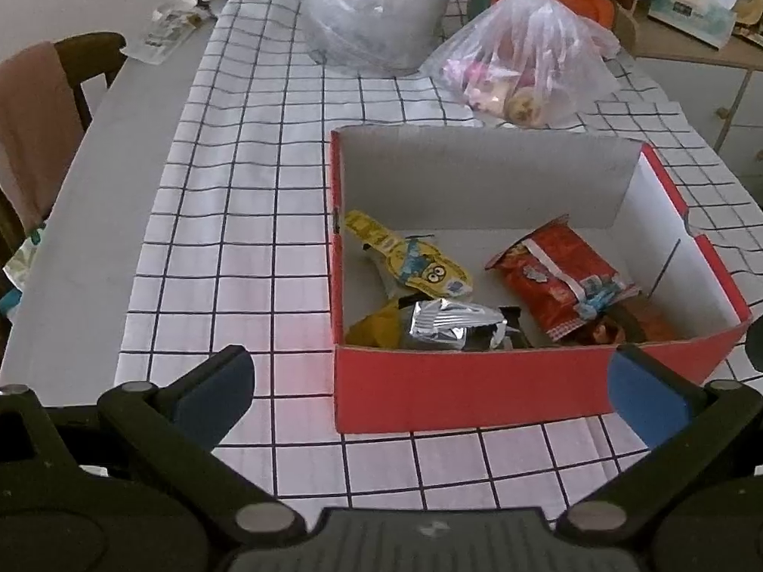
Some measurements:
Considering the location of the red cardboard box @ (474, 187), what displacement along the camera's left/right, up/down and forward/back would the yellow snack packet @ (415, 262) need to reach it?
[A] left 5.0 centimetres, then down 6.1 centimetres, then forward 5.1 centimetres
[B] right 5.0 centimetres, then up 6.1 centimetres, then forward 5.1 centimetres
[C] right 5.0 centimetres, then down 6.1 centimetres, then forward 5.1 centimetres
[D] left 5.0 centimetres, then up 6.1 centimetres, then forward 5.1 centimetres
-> B
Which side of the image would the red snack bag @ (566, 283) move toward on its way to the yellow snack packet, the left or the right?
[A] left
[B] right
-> A
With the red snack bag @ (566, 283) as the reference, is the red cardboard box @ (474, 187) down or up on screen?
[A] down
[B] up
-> B
